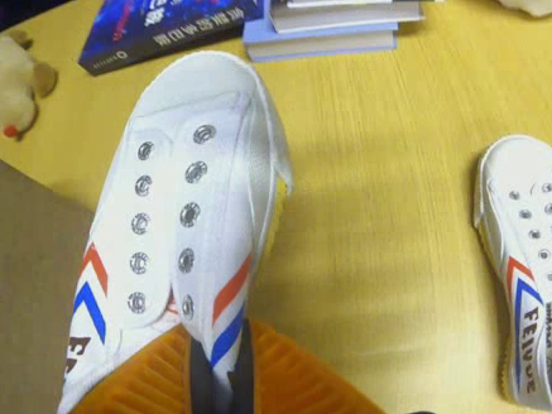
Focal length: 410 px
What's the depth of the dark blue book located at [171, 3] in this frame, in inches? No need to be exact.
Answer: Around 18 inches.
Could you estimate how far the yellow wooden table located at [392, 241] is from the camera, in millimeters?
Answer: It's about 332 millimeters away.
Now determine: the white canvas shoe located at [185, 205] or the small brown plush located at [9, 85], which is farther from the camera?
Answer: The small brown plush is further.
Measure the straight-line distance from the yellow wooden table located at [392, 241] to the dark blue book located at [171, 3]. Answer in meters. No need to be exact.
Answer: They're about 0.42 meters apart.
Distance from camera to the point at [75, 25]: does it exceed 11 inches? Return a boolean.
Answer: True
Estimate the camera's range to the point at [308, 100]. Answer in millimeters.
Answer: I'd estimate 415 millimeters.
